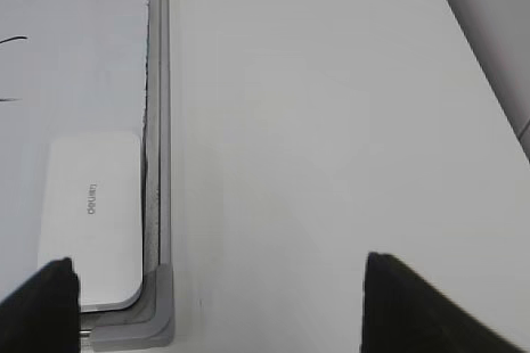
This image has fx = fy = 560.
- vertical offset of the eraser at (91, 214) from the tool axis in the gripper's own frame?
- It's 97 millimeters down.
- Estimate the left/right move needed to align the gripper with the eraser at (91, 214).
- Estimate: 79 millimeters to the left.
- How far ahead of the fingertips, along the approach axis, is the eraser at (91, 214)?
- Looks like 219 millimeters.
